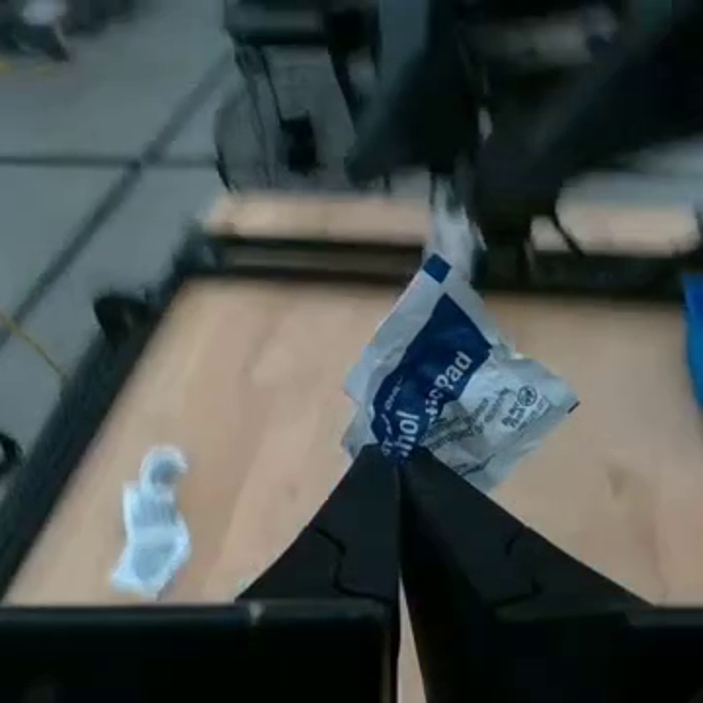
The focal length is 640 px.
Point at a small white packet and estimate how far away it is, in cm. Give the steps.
Location: (452, 393)
Endpoints: (375, 337), (512, 467)
Size in the image = √((512 - 375)² + (467 - 337)²) = 189 px
Actual size ≈ 3.3 cm
Depth = focal length × actual size / size in the image = 640 × 3.3 / 189 = 11.2 cm
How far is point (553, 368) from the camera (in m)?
0.596
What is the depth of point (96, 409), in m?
0.603
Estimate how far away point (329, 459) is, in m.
0.551
